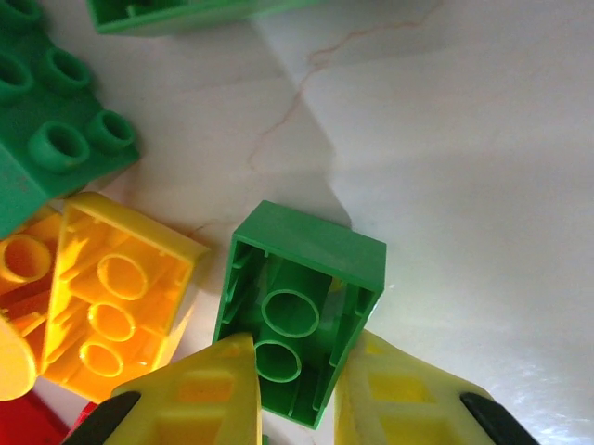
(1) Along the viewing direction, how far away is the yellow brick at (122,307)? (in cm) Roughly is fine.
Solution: 9 cm
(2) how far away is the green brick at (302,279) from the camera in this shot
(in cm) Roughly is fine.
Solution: 8 cm
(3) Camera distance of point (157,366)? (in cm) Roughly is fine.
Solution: 10 cm
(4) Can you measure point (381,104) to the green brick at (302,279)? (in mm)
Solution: 42 mm
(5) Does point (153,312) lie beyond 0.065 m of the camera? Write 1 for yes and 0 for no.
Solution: 1
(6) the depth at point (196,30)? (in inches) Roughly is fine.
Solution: 3 in
